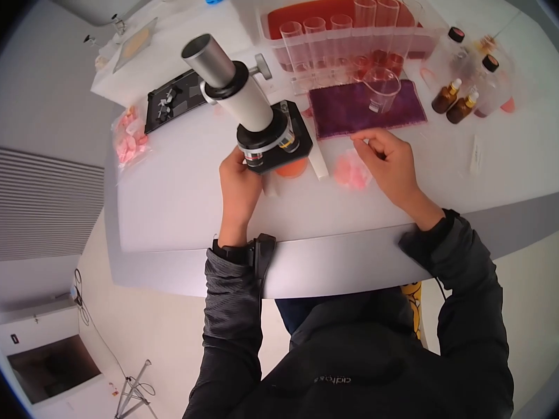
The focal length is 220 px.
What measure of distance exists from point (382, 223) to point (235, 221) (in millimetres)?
221

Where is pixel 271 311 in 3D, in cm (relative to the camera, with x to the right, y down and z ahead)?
(-2.8, 31.4, 60.8)

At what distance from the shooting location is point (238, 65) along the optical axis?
0.140m

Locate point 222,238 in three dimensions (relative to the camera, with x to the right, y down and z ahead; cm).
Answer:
(-8.2, 4.2, 30.1)

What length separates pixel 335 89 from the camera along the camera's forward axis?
1.089 feet

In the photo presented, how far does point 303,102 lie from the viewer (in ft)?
1.178

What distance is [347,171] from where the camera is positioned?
13.10 inches

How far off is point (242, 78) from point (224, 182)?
0.549ft

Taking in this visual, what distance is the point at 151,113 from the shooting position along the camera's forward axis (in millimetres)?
448

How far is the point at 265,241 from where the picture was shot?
1.032ft

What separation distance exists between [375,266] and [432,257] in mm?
176

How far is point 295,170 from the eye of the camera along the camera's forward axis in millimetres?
359

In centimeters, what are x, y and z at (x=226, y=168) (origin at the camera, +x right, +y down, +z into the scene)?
(-7.2, -5.6, 28.4)

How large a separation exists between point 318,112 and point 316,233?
0.206 meters

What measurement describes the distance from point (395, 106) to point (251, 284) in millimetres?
390

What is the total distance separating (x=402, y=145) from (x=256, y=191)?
0.680ft

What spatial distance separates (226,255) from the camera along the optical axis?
0.968 feet

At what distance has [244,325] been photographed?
0.317 meters
